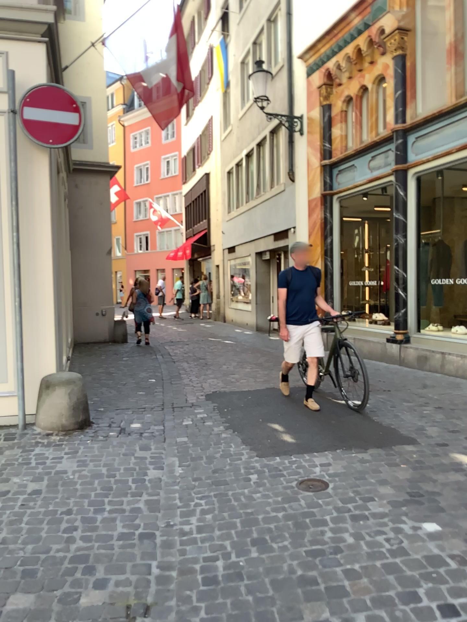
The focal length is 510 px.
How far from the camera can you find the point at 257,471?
3.53 meters

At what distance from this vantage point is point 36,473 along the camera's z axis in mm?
3488

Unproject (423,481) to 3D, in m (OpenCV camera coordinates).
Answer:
(1.20, 1.09, 3.27)

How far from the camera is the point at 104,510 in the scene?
2982 millimetres

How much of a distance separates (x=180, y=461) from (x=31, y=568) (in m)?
1.47

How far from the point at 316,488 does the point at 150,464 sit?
1.22 metres

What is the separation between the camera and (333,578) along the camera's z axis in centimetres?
228

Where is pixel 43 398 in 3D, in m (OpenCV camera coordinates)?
(-1.67, 0.78, 4.50)

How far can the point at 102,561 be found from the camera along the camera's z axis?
2.47 metres

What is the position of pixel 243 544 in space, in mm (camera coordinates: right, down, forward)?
(44, 1191, 2605)

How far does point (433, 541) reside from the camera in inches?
99.6

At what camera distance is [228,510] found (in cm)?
298

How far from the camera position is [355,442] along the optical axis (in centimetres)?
405

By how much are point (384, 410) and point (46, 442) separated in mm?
3055

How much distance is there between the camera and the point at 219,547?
102 inches
